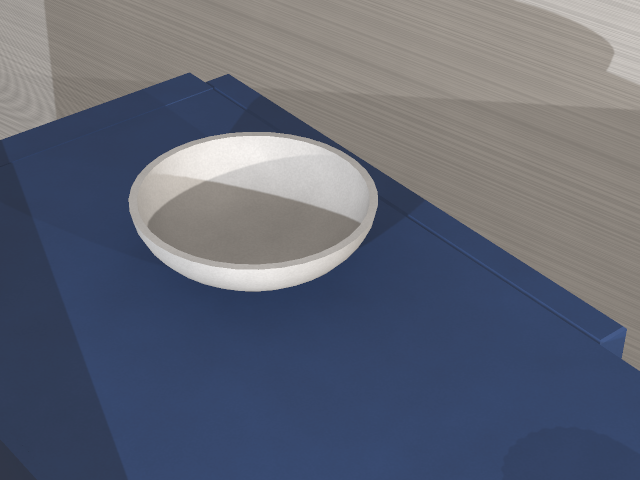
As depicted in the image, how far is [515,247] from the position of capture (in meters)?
0.883

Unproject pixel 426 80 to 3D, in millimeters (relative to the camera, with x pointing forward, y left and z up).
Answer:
(868, -66, 99)

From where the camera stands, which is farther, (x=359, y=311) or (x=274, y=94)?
(x=274, y=94)

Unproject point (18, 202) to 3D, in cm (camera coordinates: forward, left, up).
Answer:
(53.9, 11.7, 1.5)

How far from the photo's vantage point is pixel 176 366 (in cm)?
46.2

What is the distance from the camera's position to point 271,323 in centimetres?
48.1

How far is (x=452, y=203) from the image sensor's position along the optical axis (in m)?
0.901

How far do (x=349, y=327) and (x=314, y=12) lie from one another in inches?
18.10

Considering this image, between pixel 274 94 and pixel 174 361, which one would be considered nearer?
pixel 174 361

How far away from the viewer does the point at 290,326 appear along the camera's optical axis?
48.0 centimetres

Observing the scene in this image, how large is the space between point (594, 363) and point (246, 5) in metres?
0.534

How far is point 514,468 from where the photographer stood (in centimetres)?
42.5

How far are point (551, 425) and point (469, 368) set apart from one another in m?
0.036

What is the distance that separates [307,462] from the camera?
16.77 inches

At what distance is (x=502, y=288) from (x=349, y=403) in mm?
84

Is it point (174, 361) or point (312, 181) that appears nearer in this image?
point (174, 361)

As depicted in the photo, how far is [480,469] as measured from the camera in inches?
16.71
